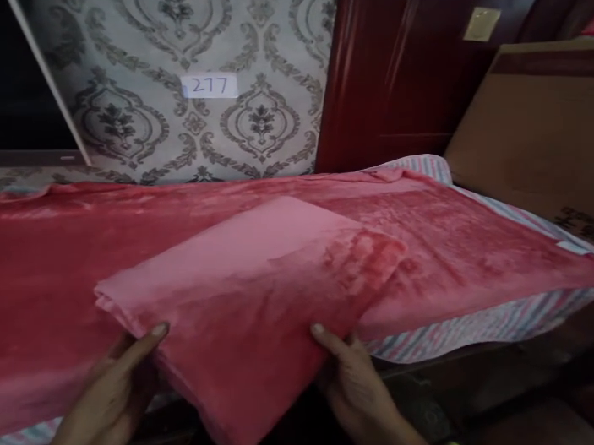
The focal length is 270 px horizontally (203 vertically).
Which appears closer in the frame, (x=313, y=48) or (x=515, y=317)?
(x=313, y=48)

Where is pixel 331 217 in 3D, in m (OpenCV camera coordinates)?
(0.070, -0.017, 0.546)

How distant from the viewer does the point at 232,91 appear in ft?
2.01

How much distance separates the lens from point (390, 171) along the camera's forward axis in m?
0.86

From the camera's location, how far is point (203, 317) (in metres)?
0.33

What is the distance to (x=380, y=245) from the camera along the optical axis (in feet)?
1.57

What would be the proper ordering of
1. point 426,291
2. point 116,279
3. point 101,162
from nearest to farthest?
point 116,279, point 426,291, point 101,162

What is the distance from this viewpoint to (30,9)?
0.41m

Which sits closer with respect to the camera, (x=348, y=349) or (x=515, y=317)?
(x=348, y=349)

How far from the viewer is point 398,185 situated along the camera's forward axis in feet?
2.69

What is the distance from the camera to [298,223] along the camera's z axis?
519 millimetres

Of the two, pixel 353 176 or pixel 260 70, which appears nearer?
pixel 260 70

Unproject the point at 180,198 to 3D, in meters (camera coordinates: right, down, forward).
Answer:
(-0.300, -0.085, 0.688)

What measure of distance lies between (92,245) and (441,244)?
27.46 inches

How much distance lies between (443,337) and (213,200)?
0.65m

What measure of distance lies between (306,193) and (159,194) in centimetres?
39.2

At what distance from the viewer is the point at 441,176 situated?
944 mm

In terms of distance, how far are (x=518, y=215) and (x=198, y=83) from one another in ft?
3.01

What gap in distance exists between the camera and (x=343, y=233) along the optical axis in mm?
502

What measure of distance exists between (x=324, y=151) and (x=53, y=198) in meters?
0.75

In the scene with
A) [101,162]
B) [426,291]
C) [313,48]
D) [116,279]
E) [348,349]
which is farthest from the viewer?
[101,162]

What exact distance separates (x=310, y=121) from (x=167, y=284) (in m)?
0.64

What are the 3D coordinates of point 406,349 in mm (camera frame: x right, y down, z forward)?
(227, 337, 633)
